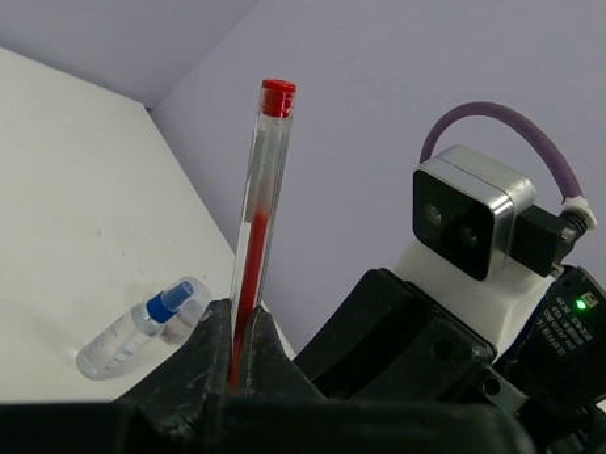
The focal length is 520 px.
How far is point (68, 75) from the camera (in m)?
0.760
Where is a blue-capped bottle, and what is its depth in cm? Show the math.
Position in the image: (102, 357)
Endpoints: (124, 314), (148, 342)
Apparent span = √((148 - 124)² + (342 - 314)²) = 37 px
Physical span ≈ 3.1 cm
Depth = focal length × physical span / apparent span = 520 × 3.1 / 37 = 43.6 cm
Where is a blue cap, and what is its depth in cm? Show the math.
Position in the image: (164, 305)
Endpoints: (151, 315), (192, 285)
Apparent span = √((192 - 151)² + (315 - 285)²) = 51 px
Physical span ≈ 4.2 cm
Depth = focal length × physical span / apparent span = 520 × 4.2 / 51 = 42.8 cm
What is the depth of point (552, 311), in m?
0.241
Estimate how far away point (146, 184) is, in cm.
74.9
